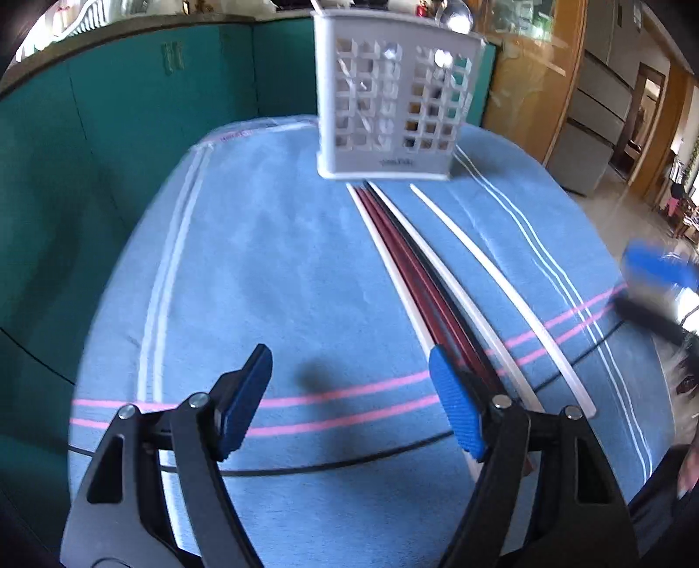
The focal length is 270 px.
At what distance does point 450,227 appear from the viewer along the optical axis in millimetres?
206

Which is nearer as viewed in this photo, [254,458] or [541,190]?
[254,458]

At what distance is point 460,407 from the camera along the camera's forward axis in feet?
0.256

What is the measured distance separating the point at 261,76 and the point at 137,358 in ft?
4.807

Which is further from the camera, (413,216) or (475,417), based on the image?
(413,216)

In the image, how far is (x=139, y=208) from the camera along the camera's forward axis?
0.488 meters

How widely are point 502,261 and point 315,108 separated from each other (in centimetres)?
140.5

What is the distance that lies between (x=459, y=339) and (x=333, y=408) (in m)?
0.081

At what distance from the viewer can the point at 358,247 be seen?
0.618 ft

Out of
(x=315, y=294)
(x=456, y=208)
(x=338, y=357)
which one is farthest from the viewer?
(x=456, y=208)

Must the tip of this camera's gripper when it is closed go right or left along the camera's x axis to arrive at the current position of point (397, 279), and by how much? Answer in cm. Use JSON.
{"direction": "right", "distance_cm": 3.0}

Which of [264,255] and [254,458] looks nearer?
[254,458]

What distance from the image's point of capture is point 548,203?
9.75 inches

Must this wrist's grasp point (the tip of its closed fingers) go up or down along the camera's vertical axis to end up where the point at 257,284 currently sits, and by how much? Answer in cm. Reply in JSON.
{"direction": "up", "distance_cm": 3.0}

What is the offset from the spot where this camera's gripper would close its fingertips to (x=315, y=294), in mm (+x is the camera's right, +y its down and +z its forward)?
(-21, -25, 32)

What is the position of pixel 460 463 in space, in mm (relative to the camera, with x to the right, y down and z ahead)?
(55, 92, 101)

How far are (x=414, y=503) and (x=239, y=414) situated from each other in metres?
0.091

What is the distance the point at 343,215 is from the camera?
21.0 cm

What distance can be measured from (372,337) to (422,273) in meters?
0.058

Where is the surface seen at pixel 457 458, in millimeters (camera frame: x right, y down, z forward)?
(53, 90, 103)

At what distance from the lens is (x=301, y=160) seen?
0.261m

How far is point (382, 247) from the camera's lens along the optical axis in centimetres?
18.6

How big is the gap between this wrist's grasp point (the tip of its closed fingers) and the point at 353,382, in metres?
0.019

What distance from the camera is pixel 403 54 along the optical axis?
151mm

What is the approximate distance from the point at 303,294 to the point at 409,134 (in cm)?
16.7

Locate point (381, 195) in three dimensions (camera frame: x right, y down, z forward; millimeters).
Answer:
(27, -71, 226)

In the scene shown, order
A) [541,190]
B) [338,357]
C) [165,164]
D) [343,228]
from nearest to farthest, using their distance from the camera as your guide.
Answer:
[338,357] < [343,228] < [541,190] < [165,164]
